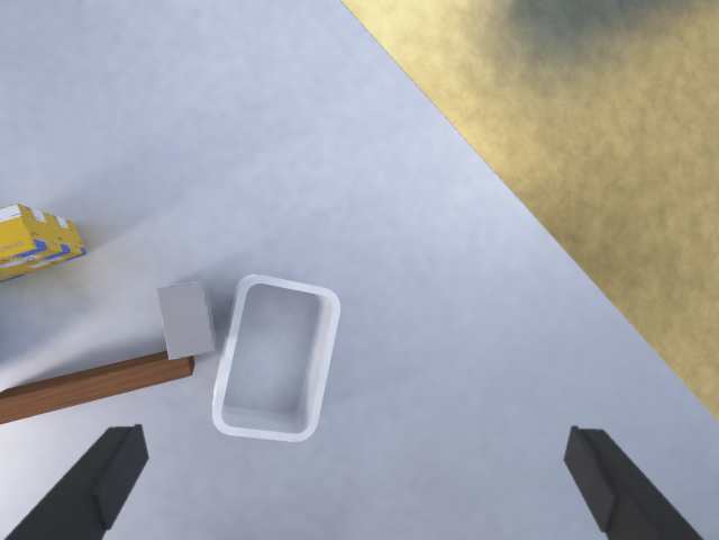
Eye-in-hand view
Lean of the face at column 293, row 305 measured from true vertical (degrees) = 90
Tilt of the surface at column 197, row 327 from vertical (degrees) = 90
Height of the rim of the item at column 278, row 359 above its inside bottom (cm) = 6.0
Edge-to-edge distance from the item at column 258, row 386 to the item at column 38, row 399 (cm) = 2.1
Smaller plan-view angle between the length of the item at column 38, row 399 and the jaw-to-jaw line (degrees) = 12
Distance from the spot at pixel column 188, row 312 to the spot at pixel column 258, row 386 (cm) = 13.2
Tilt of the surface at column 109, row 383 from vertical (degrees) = 90
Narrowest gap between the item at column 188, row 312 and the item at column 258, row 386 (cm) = 0.9
